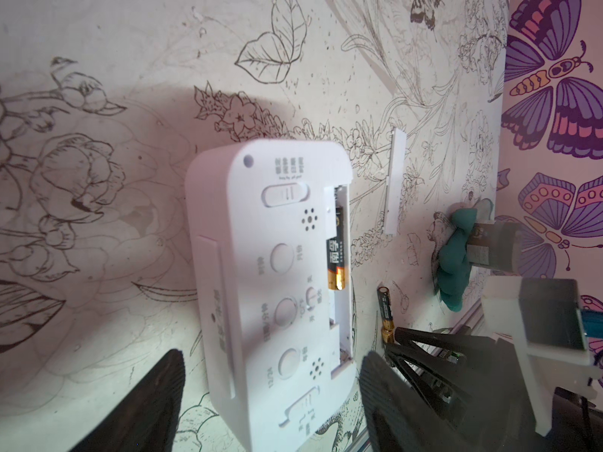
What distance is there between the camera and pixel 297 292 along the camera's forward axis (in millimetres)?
114

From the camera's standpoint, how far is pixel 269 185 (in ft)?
0.320

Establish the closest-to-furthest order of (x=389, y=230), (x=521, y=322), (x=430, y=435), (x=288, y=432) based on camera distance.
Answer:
1. (x=430, y=435)
2. (x=288, y=432)
3. (x=521, y=322)
4. (x=389, y=230)

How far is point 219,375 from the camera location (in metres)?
0.114

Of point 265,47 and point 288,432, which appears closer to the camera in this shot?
point 288,432

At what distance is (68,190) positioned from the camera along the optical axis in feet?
0.288

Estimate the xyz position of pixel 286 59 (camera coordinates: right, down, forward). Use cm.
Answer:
(-1.0, -9.7, 15.6)

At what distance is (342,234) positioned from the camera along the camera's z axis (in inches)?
5.49

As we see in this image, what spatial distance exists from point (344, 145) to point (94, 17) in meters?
0.163

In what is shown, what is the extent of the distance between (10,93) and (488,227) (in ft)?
1.625

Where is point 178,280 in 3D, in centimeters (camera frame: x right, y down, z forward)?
(-6.2, 2.6, 12.1)

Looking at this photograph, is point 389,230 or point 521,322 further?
point 389,230

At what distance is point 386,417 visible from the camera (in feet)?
0.283

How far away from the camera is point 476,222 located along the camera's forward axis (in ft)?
1.368

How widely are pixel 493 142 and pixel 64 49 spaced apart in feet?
2.066

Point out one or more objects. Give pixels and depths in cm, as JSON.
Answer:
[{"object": "glove", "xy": [453, 254], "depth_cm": 36.2}]

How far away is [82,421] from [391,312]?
0.803ft

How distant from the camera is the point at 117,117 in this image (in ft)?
0.318
